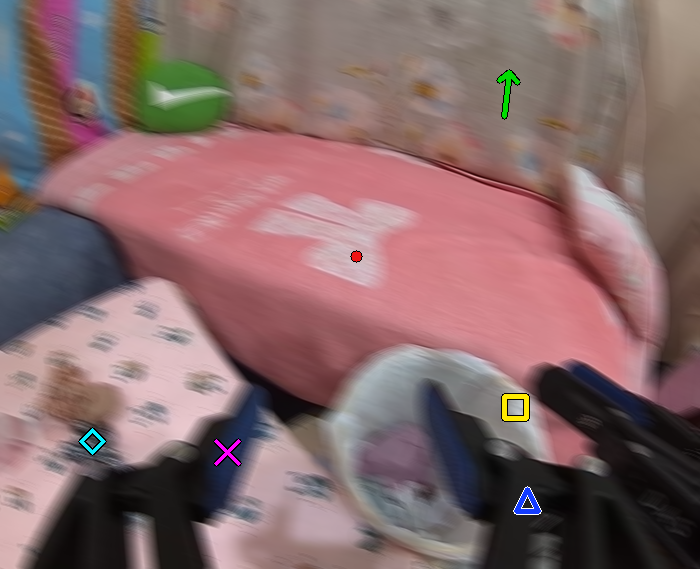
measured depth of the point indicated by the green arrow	25 in
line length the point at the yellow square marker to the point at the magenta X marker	14 in
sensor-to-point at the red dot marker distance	18 in
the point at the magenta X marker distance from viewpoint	3 in
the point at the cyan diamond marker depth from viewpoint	8 in
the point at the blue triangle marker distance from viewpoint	2 in
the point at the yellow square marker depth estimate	13 in
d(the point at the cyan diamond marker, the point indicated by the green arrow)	42 in
